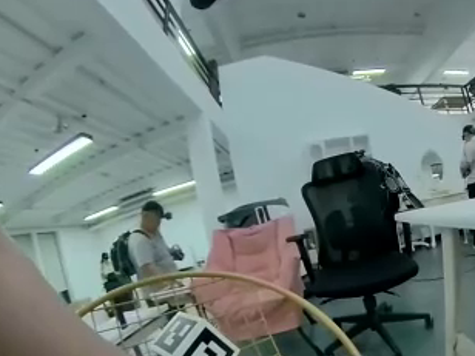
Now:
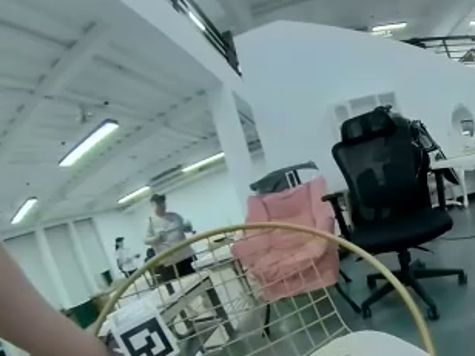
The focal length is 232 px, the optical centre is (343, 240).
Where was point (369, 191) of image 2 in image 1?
[336, 233]
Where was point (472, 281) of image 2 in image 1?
[438, 327]
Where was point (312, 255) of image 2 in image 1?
[275, 296]
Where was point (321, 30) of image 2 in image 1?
[304, 69]
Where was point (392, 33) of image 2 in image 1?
[371, 77]
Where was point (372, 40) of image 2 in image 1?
[351, 84]
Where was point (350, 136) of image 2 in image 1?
[321, 176]
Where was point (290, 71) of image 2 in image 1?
[270, 107]
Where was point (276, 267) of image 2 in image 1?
[238, 306]
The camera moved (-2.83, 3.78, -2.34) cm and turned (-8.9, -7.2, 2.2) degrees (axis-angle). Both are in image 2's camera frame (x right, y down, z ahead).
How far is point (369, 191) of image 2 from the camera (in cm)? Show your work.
In image 1: (336, 233)
Lens distortion: small
Without the rotation = (336, 233) rotated by (8.9, 7.2, -2.2) degrees = (364, 196)
Parallax in x = 364 - 369 = -5 px, too small to triangulate
Depth: about 146.0 cm
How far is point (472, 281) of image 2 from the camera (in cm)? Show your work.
In image 1: (438, 327)
Lens distortion: too large to triangulate
Depth: about 133.5 cm
